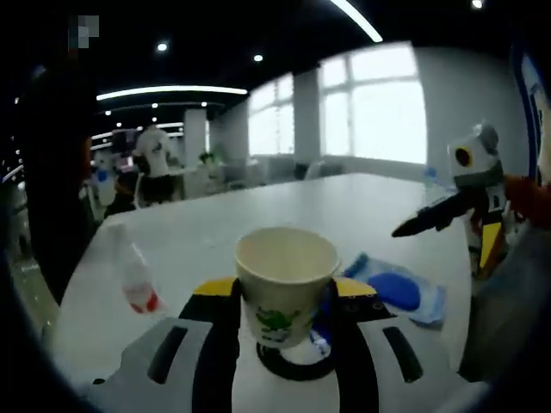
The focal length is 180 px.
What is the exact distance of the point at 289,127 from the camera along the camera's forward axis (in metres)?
3.43

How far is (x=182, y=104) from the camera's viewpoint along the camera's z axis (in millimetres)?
4076

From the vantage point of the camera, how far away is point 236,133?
505.9 cm

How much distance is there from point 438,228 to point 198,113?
6.23m

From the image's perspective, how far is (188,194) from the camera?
2771mm

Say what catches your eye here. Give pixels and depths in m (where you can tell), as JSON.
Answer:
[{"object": "white tabletop", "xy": [258, 206], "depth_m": 0.786}, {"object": "clear water bottle", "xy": [136, 280]}, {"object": "paper cup", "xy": [287, 280]}]

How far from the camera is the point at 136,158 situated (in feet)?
6.38

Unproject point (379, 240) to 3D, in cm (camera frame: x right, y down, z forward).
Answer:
(27.0, 10.8, 45.4)

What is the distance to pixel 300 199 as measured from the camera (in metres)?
0.90

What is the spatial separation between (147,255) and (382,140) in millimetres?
2647

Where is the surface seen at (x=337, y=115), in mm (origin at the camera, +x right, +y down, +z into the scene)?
(876, -1373, 2589)

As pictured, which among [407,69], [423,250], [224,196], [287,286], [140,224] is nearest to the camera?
[287,286]

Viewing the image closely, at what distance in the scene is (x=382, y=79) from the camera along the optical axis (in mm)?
1833

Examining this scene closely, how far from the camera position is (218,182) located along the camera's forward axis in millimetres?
3139

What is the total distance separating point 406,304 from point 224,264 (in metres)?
0.37

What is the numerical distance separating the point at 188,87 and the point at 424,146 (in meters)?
4.36

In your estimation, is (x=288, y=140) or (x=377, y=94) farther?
(x=288, y=140)

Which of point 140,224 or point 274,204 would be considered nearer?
point 140,224
